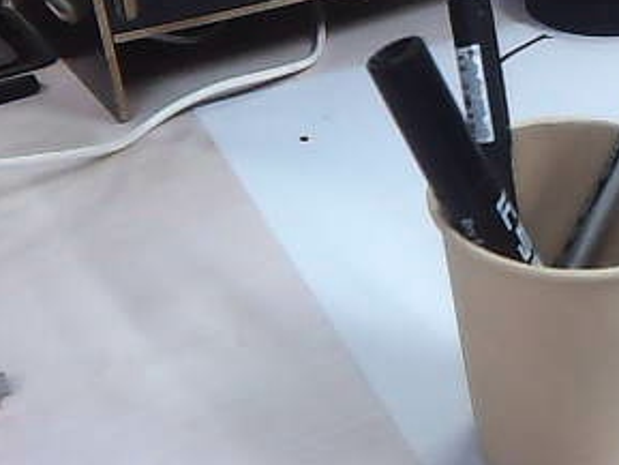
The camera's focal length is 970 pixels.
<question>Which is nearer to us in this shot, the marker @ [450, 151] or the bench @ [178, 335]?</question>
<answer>The marker is the nearer one.</answer>
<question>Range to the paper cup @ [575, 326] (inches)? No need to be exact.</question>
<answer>The depth is 9 inches.</answer>
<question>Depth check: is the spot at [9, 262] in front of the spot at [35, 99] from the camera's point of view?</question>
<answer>Yes.</answer>
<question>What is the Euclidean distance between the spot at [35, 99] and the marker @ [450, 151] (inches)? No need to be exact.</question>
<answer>Best guess: 14 inches.</answer>
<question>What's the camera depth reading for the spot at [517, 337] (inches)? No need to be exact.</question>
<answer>Looks like 9 inches.</answer>
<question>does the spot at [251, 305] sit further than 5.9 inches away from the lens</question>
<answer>Yes.</answer>
